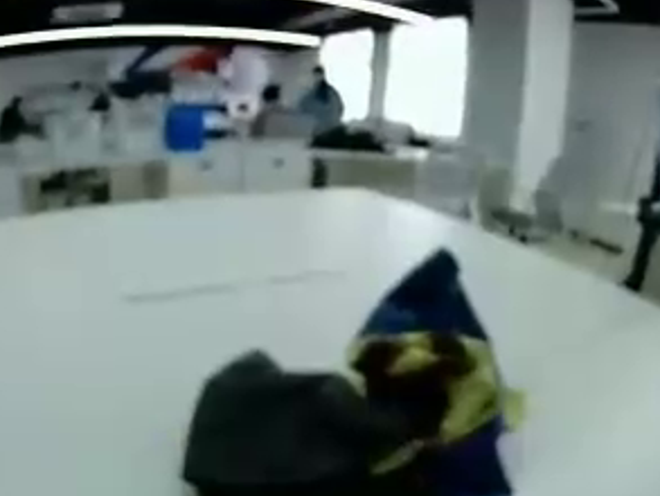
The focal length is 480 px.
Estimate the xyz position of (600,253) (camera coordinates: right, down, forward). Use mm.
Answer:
(2568, -40, 4062)

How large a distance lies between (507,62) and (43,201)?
4644 millimetres

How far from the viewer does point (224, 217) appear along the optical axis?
929 millimetres

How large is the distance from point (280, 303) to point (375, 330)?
0.216 m

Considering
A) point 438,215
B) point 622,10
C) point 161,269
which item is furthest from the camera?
point 622,10

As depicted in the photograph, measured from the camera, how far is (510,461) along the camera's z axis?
285 mm

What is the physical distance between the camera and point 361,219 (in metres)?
0.988

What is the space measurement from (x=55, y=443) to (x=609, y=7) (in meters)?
5.509

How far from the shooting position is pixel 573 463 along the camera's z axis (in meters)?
0.282

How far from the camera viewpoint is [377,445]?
244mm

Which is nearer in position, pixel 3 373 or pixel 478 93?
pixel 3 373

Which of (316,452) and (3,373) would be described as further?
(3,373)

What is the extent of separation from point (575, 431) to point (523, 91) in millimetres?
4332

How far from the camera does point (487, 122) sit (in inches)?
175.10

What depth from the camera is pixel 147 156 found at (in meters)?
2.282

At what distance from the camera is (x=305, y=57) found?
6.298 metres

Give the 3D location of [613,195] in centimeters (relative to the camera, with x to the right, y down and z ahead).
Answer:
(286.3, -64.6, 425.4)

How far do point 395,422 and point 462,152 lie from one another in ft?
8.629

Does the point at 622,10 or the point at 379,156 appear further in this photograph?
the point at 622,10

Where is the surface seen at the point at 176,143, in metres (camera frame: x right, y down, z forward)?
(-0.807, -0.582, 2.449)

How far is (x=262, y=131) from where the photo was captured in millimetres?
4494

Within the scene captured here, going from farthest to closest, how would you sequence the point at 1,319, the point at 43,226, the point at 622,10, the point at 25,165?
the point at 622,10, the point at 25,165, the point at 43,226, the point at 1,319

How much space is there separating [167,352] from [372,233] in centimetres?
54.2
